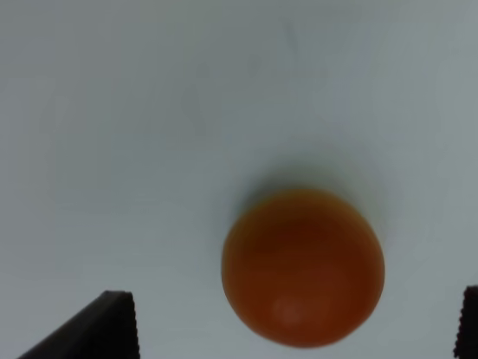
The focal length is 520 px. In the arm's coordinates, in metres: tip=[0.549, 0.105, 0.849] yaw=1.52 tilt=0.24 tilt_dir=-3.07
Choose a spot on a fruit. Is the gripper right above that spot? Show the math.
Fruit: at (302, 266)
Going straight down, the gripper lands at: (296, 217)
Gap right in the image ≈ 0.002 m
Gap up in the image ≈ -0.019 m
Image right, in the arm's axes = (cos(yaw), sin(yaw)) = (cos(1.52), sin(1.52)) = (0.051, 0.999)
Image up, in the arm's axes = (-sin(yaw), cos(yaw)) = (-0.999, 0.051)
Move = gap right * image right + gap up * image up = 0.002 * (0.051, 0.999) + (-0.019) * (-0.999, 0.051) = (0.019, 0.001) m
Target = tip + move = (0.549, 0.105) + (0.019, 0.001) = (0.568, 0.106) m
Length of the move = sqrt(0.019^2 + 0.001^2) = 0.019 m
Lined up (within 0.02 m)? 0.019 < 0.02, so yes
